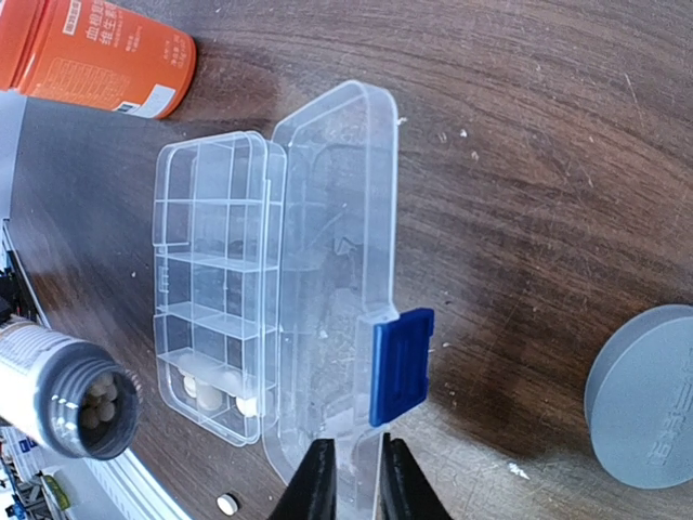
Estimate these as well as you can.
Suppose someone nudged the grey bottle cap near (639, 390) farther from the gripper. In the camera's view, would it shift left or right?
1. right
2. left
1
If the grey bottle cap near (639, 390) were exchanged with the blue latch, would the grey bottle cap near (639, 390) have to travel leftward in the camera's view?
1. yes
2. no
1
